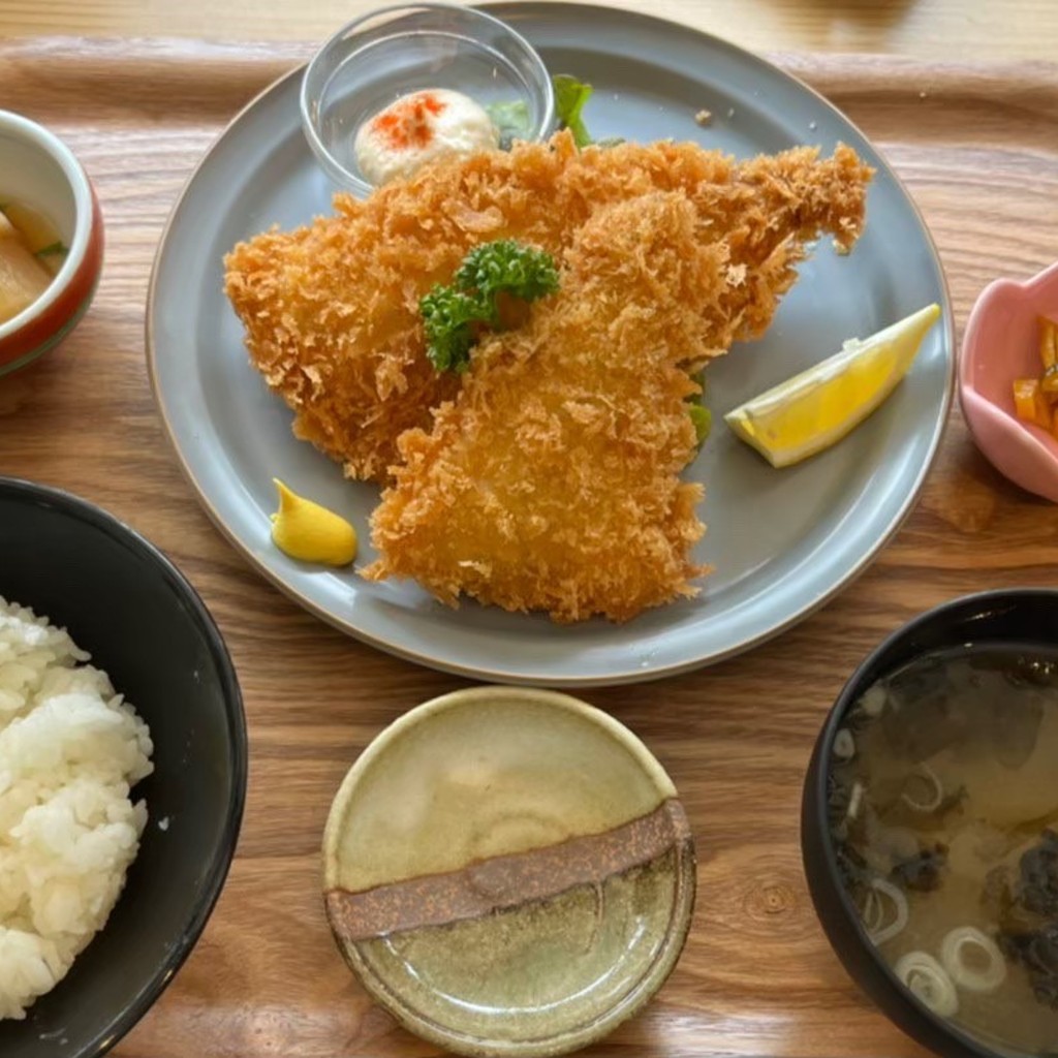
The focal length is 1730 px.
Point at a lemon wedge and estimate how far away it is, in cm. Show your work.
Position in the image: (830, 393)
Endpoints: (747, 443), (939, 314)
Size in pixels = sqrt((939 - 747)**2 + (443 - 314)**2) = 231 px
Physical size ~ 6.9 cm
Depth = focal length * physical size / size in pixels = 1730 * 6.9 / 231 = 51.7 cm
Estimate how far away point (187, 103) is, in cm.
57.6
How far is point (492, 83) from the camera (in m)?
0.594
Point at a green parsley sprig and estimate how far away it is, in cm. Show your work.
Position in the image: (481, 298)
Endpoints: (427, 347), (536, 249)
Size in pixels = sqrt((536 - 427)**2 + (347 - 249)**2) = 147 px
Physical size ~ 4.2 cm
Depth = focal length * physical size / size in pixels = 1730 * 4.2 / 147 = 49.4 cm
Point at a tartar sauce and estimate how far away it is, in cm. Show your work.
Position in the image: (422, 133)
Endpoints: (355, 152), (487, 114)
Size in pixels = sqrt((487 - 355)**2 + (152 - 114)**2) = 137 px
Physical size ~ 4.4 cm
Depth = focal length * physical size / size in pixels = 1730 * 4.4 / 137 = 55.6 cm
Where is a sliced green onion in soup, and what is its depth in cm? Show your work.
Position in the image: (928, 982)
Endpoints: (902, 956), (957, 1013)
Size in pixels = sqrt((957 - 902)**2 + (1013 - 956)**2) = 79 px
Physical size ~ 1.9 cm
Depth = focal length * physical size / size in pixels = 1730 * 1.9 / 79 = 41.6 cm
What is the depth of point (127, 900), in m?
0.426
